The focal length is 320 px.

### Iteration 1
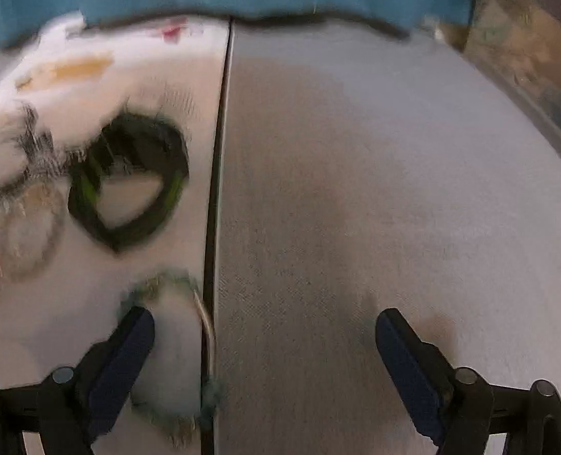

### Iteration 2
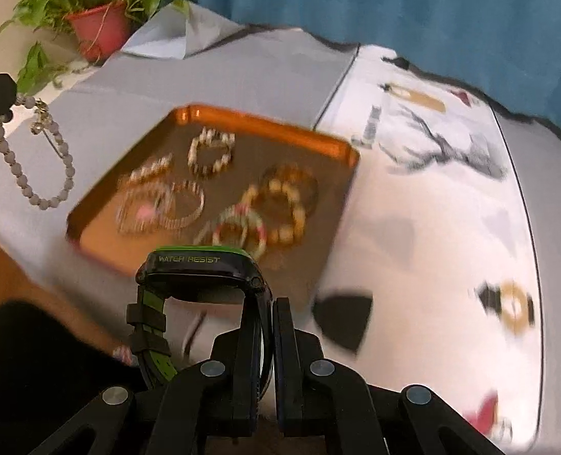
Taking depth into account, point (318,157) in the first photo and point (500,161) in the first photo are 162 mm apart.
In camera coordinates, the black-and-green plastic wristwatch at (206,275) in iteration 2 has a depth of 110 mm.
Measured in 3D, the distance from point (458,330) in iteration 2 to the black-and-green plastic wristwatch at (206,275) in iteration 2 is 235 mm.
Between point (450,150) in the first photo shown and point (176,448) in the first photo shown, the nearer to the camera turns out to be point (176,448) in the first photo shown.
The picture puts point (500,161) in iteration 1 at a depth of 211 mm.
